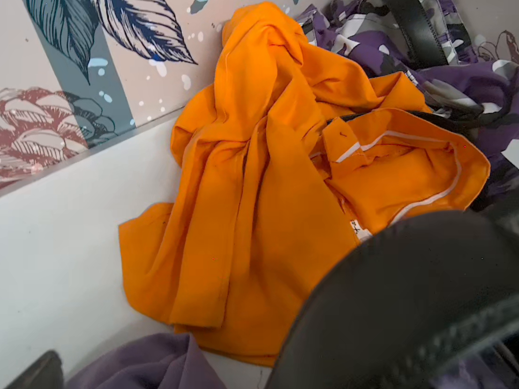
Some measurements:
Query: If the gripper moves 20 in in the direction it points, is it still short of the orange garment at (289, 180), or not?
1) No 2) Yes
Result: 1
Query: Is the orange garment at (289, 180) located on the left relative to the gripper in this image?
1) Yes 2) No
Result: 2
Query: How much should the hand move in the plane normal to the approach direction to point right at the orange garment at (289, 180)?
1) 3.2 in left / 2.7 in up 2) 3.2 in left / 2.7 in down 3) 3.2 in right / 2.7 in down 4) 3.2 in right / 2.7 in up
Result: 3
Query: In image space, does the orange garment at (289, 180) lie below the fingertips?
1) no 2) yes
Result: 1
